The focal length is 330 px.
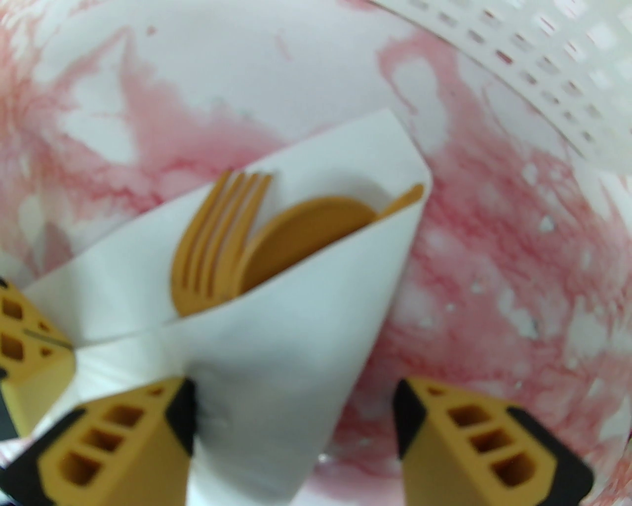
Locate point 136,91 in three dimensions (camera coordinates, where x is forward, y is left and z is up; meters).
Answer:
(0.102, 0.059, 0.055)

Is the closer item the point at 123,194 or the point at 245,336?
the point at 245,336

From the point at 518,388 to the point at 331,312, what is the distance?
85 mm

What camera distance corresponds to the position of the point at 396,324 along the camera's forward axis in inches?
3.71

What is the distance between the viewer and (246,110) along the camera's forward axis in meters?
0.099

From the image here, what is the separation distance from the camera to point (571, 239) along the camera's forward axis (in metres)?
0.092

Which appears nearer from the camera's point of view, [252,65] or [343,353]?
[343,353]

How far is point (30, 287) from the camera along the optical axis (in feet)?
0.332

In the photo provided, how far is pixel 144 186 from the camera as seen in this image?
100 mm

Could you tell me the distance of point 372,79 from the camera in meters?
0.098

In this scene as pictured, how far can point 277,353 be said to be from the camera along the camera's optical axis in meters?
0.079

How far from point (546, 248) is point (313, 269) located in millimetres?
88

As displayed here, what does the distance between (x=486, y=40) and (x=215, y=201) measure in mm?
99

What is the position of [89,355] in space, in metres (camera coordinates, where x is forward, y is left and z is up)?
(0.097, 0.077, -0.043)

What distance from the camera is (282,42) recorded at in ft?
0.327

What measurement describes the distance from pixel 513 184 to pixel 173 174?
0.376 ft
